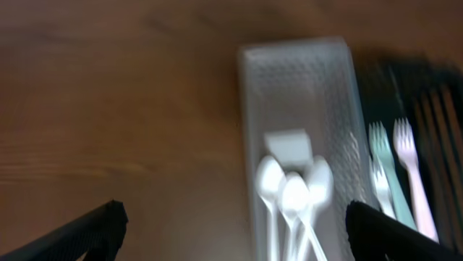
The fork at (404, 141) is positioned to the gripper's right.
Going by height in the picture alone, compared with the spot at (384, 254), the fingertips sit higher.
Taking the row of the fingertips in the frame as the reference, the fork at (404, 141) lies above it.
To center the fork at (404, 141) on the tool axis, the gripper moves 24.5 cm to the right and 8.8 cm down.
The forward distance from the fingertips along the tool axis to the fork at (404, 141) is 22.2 cm.
